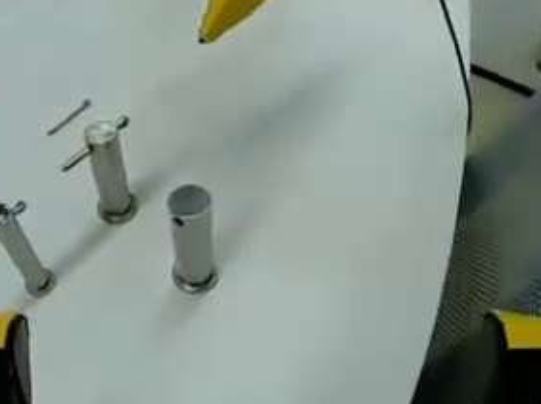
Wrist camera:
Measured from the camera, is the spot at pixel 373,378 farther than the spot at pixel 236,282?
No
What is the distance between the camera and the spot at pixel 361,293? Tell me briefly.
Estimated at 231mm.
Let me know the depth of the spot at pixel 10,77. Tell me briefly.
It's roughly 341mm from the lens.
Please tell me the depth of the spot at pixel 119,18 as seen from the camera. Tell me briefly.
I'd estimate 451mm.
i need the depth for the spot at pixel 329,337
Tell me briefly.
That's 210mm.
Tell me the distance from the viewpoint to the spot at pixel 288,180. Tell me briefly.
It's 287mm away.
